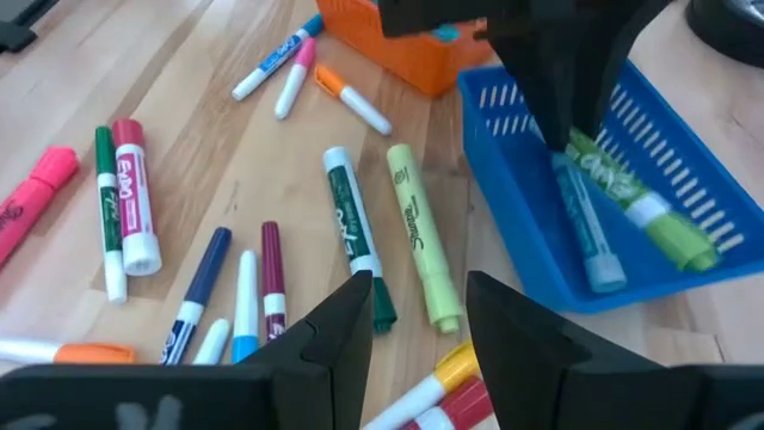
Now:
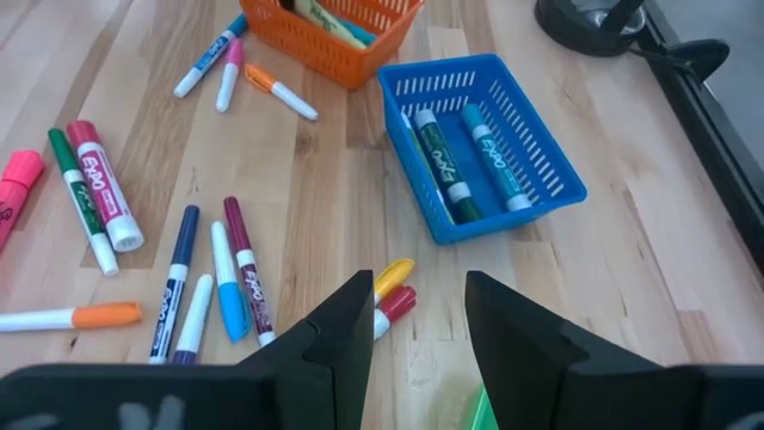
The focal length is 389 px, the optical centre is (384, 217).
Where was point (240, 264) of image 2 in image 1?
[266, 312]
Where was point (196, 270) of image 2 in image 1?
[212, 313]
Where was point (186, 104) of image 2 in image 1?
[244, 108]
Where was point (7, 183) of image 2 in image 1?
[34, 181]
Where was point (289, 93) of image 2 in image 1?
[360, 100]
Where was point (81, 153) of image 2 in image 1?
[118, 155]
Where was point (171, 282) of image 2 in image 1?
[178, 325]
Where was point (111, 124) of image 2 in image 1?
[161, 126]
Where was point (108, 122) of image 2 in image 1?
[158, 123]
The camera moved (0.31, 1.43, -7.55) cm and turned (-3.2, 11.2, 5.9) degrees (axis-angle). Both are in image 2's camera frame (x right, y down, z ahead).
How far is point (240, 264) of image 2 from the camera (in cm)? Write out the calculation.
In image 1: (266, 312)
Lens distortion: small
With the camera's turn undone = (266, 312) rotated by (3.2, -11.2, -5.9) degrees = (189, 312)
Parallax in x = 189 − 240 = -51 px
Pixels from centre = 189 − 384 = -195 px
Depth = (focal length × move right − pixels from centre × move ahead) / parallax = (389 × 0.31 − (-195) × (-7.55)) / (-51) = (120.59 − 1472.25) / (-51) = -1351.66 / (-51) = 26.5 cm
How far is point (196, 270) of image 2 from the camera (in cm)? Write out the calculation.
In image 1: (212, 313)
Lens distortion: small
With the camera's turn undone = (212, 313) rotated by (3.2, -11.2, -5.9) degrees = (126, 323)
Parallax in x = 126 − 196 = -70 px
Pixels from centre = 126 − 384 = -258 px
Depth = (focal length × move right − pixels from centre × move ahead) / parallax = (389 × 0.31 − (-258) × (-7.55)) / (-70) = (120.59 − 1947.9) / (-70) = -1827.31 / (-70) = 26.1 cm
